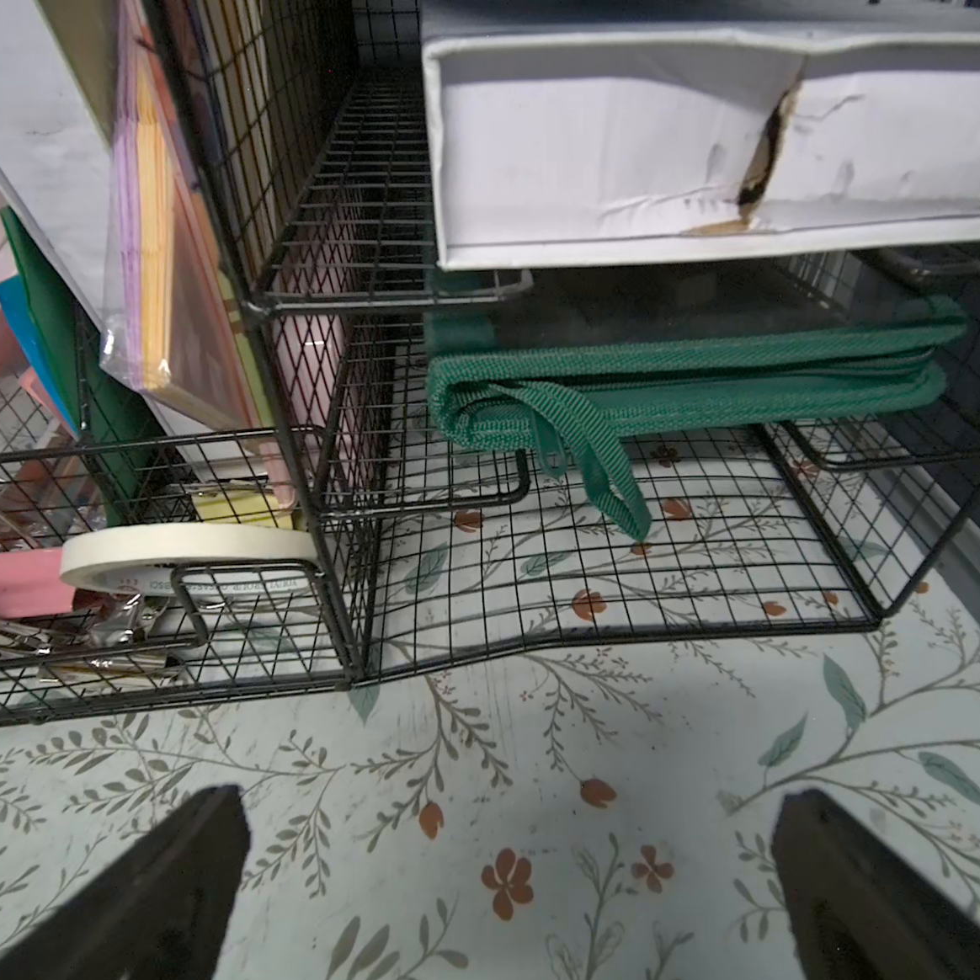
- fingertip centering move for the green bag at pixel column 687, row 386 (centimeters; use signs: + is left and up): (-5.1, +3.8)
- the green bag at pixel column 687, row 386 forward offset from the fingertips along the approach axis (centimeters): 10.7
